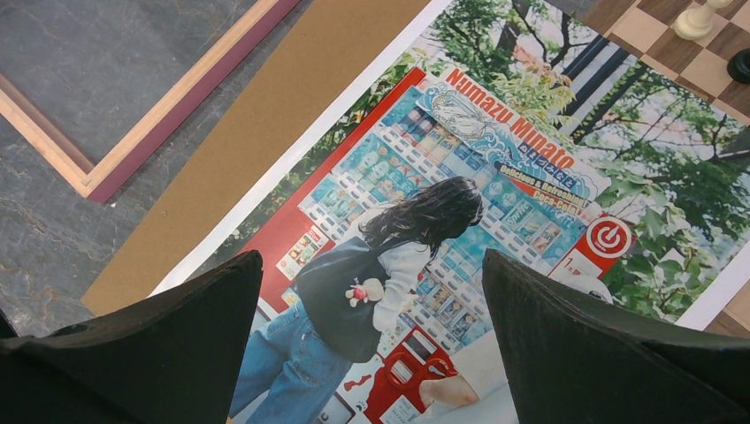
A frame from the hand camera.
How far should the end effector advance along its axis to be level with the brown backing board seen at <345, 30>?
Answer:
Roughly 24.3 cm
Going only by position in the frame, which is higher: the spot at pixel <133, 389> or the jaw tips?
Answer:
The jaw tips
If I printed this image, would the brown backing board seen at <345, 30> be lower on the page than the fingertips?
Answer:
No
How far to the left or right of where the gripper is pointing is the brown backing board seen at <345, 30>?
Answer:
Left by 2.3 cm
